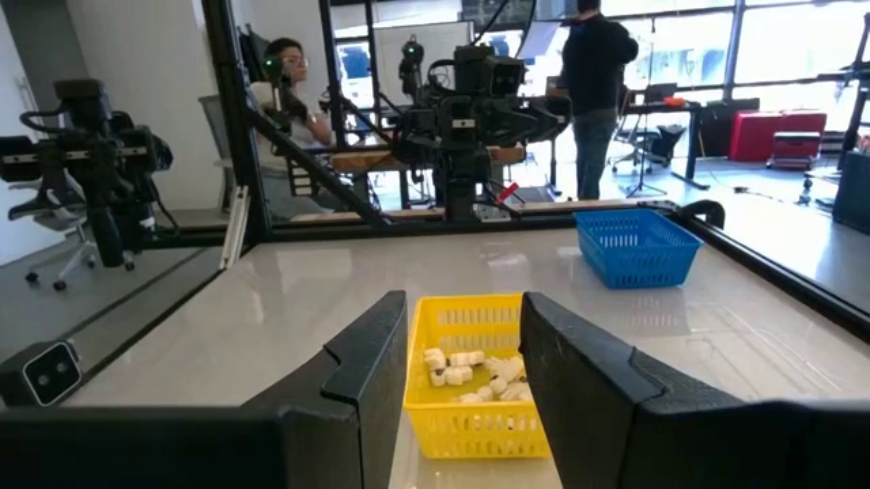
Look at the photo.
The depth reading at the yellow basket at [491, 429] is 299 mm.
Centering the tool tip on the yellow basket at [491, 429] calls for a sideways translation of 29 mm to the right.
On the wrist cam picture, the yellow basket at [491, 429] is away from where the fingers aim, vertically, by 167 mm down.
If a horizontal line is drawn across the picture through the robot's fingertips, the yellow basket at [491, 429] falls below it.
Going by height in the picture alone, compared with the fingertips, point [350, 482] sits lower.
